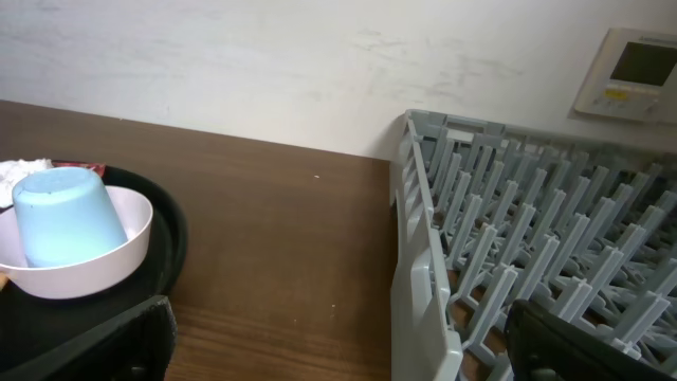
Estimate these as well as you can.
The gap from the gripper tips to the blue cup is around 26.3 cm.
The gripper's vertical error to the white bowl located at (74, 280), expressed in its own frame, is 10.5 cm down.
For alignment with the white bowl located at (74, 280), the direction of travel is left.
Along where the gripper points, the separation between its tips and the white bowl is 13.9 cm.
